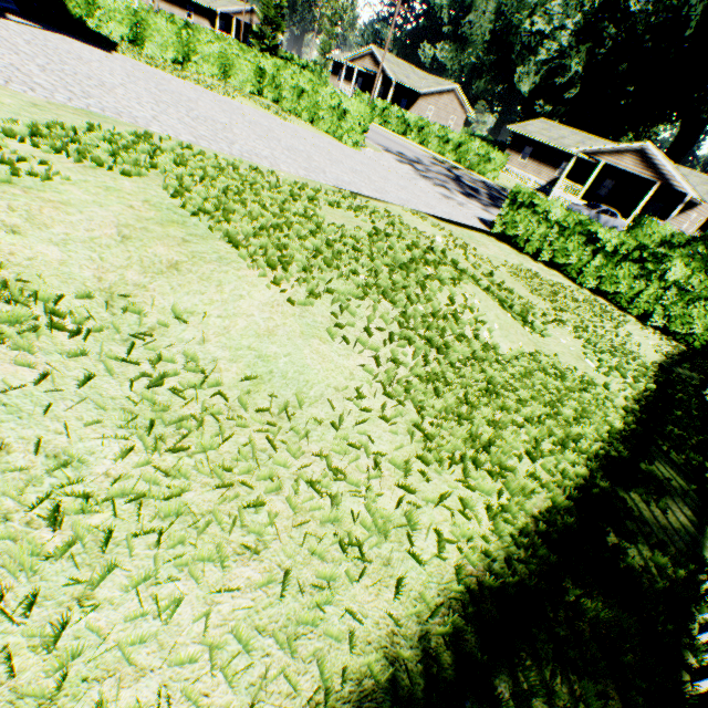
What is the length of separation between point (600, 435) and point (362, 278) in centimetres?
279

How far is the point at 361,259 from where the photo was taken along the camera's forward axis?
3.65 meters

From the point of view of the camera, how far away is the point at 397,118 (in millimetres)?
36469

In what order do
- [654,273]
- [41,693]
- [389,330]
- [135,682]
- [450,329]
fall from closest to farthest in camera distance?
1. [41,693]
2. [135,682]
3. [389,330]
4. [450,329]
5. [654,273]

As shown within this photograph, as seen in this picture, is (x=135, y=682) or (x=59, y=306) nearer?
(x=135, y=682)

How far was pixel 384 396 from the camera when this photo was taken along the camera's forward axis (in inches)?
106

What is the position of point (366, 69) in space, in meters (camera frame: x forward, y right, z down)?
(44.03, 1.58, -35.43)

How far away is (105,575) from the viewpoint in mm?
1329

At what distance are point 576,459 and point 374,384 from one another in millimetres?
1777

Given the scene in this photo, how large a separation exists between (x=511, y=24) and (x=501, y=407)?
3283 inches

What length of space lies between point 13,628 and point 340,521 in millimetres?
1237

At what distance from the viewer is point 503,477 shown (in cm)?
244

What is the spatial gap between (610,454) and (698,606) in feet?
4.02

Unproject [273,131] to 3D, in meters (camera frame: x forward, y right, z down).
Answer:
(11.86, -2.69, -7.47)

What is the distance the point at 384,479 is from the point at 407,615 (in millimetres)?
682

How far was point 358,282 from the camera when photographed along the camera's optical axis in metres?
3.19

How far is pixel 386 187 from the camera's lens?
11805 mm

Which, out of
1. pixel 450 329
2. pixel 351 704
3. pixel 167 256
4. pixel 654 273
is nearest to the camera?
pixel 351 704

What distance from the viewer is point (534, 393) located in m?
3.59

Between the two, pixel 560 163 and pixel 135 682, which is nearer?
pixel 135 682

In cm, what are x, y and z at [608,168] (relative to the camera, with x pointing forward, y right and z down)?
(3600, 2593, -1884)

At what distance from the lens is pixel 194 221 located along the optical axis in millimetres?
2918

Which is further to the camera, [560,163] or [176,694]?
[560,163]
